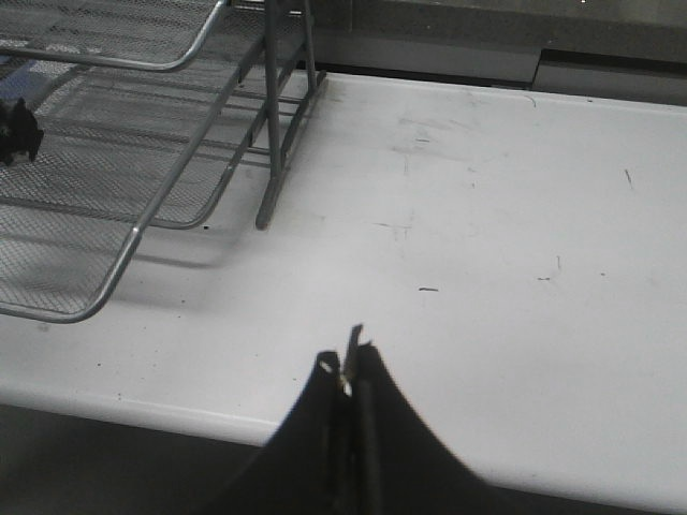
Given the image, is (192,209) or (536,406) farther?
(192,209)

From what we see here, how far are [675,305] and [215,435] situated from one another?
361mm

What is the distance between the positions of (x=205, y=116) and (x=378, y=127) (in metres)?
0.261

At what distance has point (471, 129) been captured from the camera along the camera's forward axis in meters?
0.593

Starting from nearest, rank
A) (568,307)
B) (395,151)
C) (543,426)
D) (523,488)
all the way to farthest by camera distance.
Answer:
(523,488) < (543,426) < (568,307) < (395,151)

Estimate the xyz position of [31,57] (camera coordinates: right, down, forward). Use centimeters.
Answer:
(-20.4, -12.4, 35.3)

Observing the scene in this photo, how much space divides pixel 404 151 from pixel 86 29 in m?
0.312

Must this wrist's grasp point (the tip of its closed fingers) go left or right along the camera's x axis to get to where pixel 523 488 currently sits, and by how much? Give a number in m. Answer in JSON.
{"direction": "right", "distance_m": 0.107}

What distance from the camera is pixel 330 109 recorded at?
61.4 cm

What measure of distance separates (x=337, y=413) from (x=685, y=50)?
0.669 metres

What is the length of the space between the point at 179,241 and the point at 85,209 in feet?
0.251

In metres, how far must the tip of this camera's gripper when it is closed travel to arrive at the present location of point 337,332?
0.278

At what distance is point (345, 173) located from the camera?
0.530 metres

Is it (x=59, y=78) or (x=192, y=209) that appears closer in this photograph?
(x=192, y=209)

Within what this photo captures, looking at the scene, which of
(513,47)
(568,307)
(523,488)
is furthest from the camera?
(513,47)

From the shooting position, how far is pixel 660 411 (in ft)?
1.160

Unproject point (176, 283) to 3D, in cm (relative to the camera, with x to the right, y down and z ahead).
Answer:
(-13.0, 3.1, 42.0)

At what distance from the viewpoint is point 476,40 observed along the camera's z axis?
0.613 metres

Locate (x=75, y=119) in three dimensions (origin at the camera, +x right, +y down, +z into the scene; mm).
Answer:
(-270, -128, 543)

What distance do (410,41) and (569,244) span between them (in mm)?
317

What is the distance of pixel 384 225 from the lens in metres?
0.477

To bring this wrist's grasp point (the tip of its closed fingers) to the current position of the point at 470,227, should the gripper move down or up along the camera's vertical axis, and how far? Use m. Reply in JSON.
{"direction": "up", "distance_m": 0.048}

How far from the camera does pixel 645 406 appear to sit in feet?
1.167

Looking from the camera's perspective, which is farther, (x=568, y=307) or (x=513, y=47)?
(x=513, y=47)

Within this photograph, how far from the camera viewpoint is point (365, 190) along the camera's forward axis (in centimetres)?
51.2

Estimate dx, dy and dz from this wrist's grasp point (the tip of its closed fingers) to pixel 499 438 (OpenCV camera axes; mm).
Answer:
(98, 90, 221)

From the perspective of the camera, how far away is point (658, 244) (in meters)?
0.469
